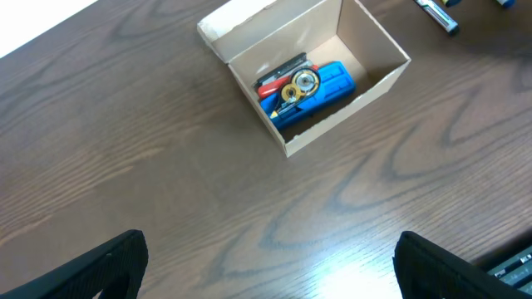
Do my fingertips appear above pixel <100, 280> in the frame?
Yes.

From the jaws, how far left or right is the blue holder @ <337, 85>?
For the blue holder @ <337, 85>: 10.7 cm right.

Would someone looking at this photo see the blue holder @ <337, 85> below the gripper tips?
No.

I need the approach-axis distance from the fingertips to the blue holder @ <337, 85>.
34.7 cm.

